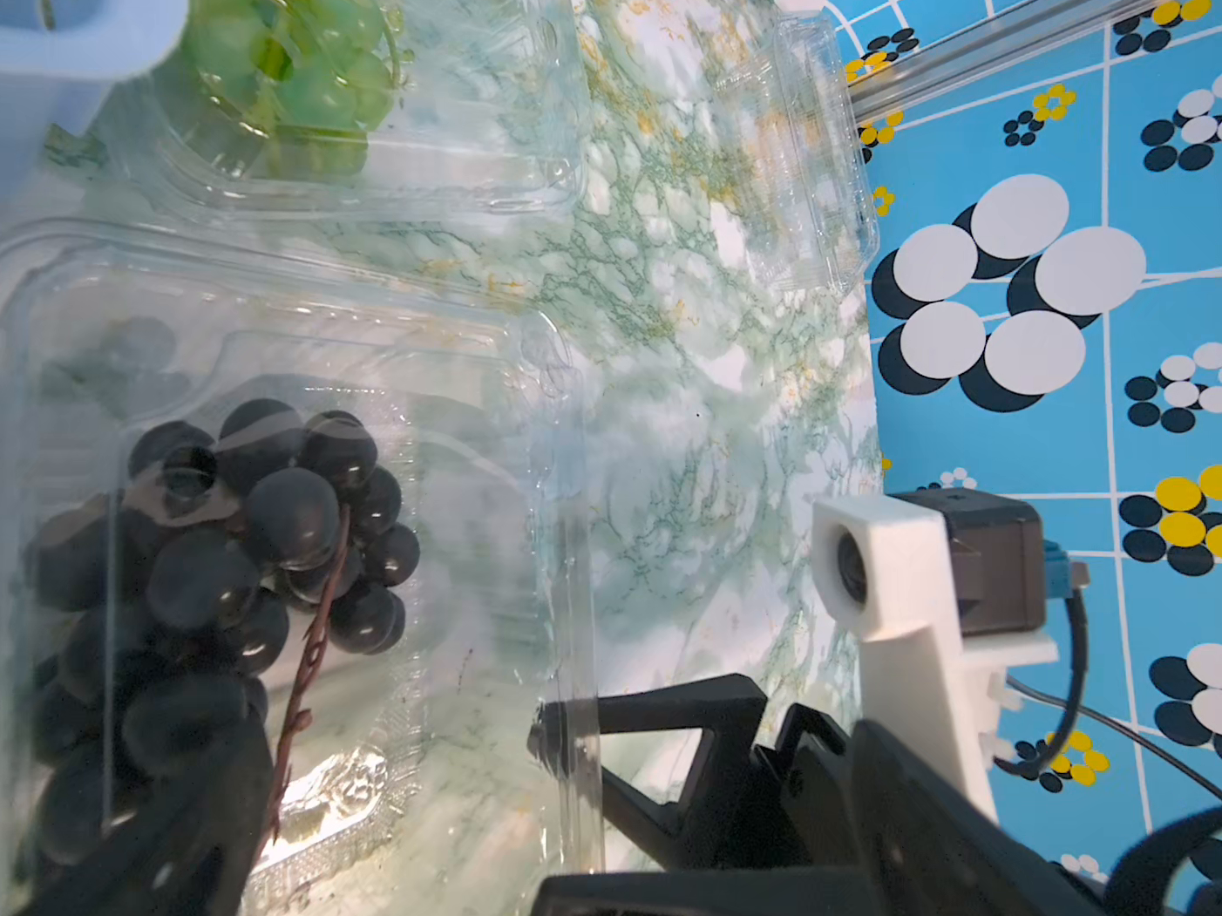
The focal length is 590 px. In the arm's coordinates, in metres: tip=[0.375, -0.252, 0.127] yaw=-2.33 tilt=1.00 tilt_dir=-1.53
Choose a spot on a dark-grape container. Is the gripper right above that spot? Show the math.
Dark-grape container: pixel (270, 311)
Going straight down, the gripper lands at: (269, 660)
Error right in the image: about -0.007 m
Error up in the image: about 0.096 m
Image right, in the arm's axes = (cos(yaw), sin(yaw)) = (cos(-2.33), sin(-2.33)) = (-0.688, -0.725)
Image up, in the arm's axes = (-sin(yaw), cos(yaw)) = (0.725, -0.688)
Move = error right * image right + error up * image up = -0.007 * (-0.688, -0.725) + 0.096 * (0.725, -0.688) = (0.074, -0.061) m
Target = tip + move = (0.375, -0.252) + (0.074, -0.061) = (0.449, -0.313) m
Distance to move = sqrt(0.074^2 + (-0.061)^2) = 0.096 m
Lined up (within 0.02 m)? 0.096 >= 0.02, so no
